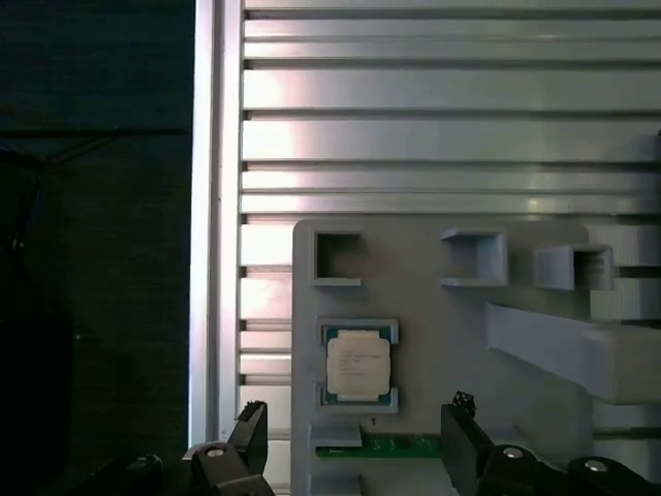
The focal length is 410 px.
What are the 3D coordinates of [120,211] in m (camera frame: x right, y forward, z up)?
(-0.597, 1.163, 0.121)

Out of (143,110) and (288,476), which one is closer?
(288,476)

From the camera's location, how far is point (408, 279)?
0.298 m

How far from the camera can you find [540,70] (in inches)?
12.21

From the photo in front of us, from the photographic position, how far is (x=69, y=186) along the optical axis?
1.172m

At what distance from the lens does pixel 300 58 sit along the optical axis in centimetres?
31.4

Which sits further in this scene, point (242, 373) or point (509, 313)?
point (242, 373)

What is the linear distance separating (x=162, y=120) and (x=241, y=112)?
0.991 m

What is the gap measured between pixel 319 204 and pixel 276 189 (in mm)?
35

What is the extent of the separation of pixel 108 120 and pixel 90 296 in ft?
1.673

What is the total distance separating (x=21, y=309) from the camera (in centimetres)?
114.1

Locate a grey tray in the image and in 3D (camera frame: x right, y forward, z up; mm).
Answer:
(434, 310), at (76, 297, -41)

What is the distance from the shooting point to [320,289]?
0.298m

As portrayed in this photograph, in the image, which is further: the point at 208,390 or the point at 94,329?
the point at 94,329

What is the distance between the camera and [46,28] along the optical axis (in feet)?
3.945

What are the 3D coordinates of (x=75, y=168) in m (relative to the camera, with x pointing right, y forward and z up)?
(-0.734, 1.175, 0.246)

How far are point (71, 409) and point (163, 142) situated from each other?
79.6 cm

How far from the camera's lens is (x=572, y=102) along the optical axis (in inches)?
12.15
